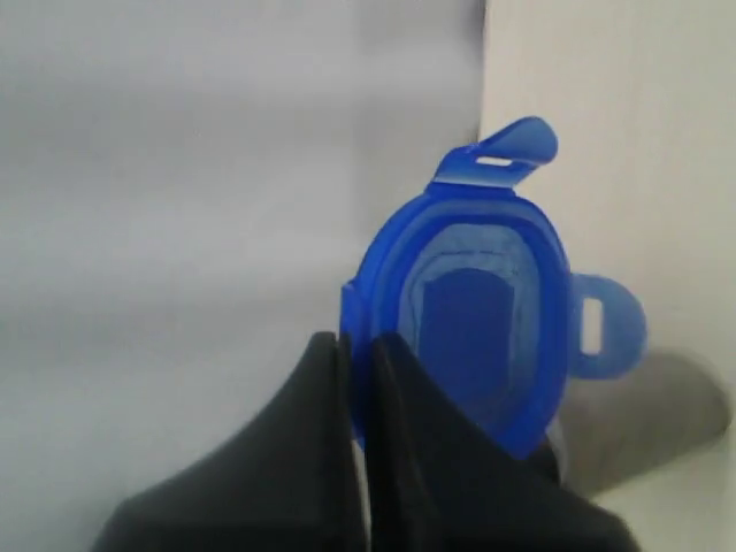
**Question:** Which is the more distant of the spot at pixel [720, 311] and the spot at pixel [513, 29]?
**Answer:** The spot at pixel [513, 29].

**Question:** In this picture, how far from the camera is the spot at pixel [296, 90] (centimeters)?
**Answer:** 40.4 centimeters.

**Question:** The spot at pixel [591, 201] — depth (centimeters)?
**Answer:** 39.0 centimeters.

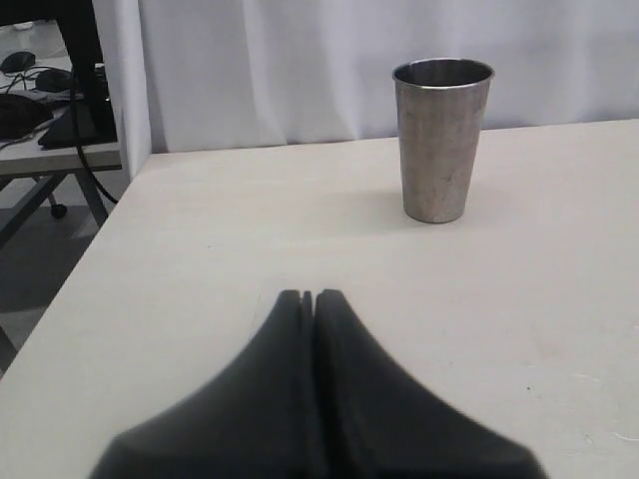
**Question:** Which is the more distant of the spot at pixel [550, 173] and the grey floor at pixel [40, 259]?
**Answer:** The grey floor at pixel [40, 259].

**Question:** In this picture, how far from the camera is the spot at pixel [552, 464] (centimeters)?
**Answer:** 27.9 centimeters.

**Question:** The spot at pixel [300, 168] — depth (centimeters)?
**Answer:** 63.7 centimeters.

